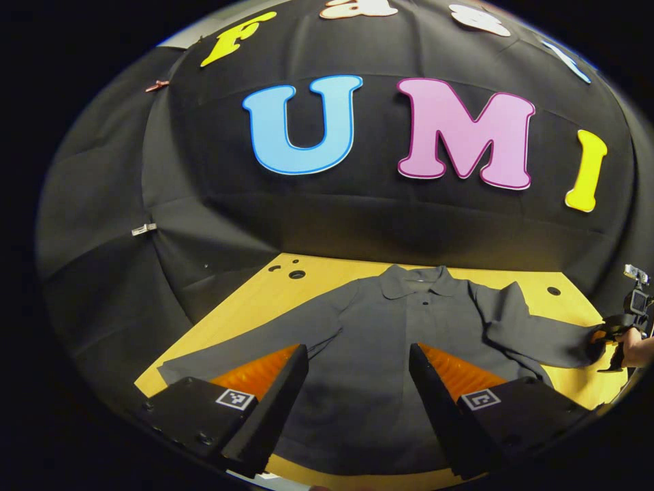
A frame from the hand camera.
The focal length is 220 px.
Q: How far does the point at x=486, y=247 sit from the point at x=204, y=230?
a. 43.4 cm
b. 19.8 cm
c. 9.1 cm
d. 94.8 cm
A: d
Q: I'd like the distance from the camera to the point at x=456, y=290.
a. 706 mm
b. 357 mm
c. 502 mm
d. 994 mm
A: c
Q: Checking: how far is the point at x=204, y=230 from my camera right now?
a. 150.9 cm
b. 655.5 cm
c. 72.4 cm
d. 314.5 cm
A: c
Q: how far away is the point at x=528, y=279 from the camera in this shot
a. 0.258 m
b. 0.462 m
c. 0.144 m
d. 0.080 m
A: b
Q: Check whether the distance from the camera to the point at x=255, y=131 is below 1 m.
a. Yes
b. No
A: a
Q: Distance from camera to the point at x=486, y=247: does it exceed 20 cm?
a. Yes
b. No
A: a
